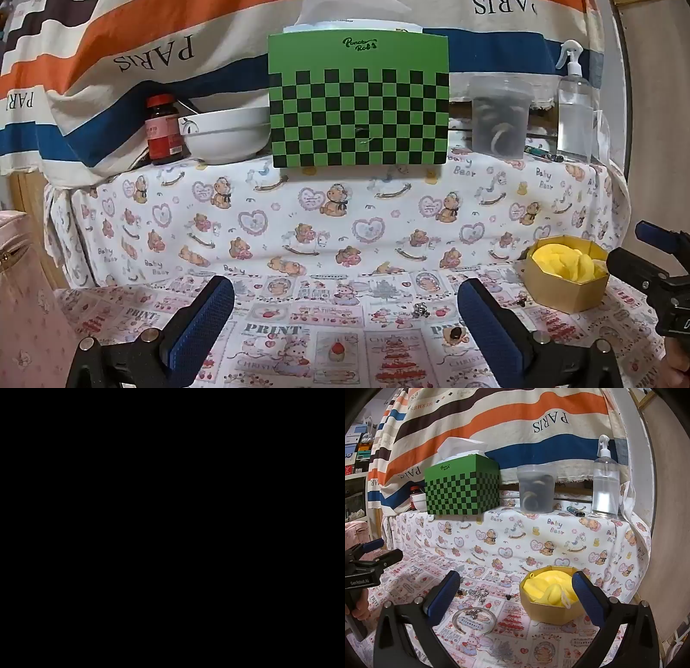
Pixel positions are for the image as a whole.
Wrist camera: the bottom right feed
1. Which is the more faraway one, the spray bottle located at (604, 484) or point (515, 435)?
point (515, 435)
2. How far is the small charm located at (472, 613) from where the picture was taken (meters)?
0.177
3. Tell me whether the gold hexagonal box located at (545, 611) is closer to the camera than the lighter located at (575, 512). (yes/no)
yes
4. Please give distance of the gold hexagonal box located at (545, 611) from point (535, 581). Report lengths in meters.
0.081
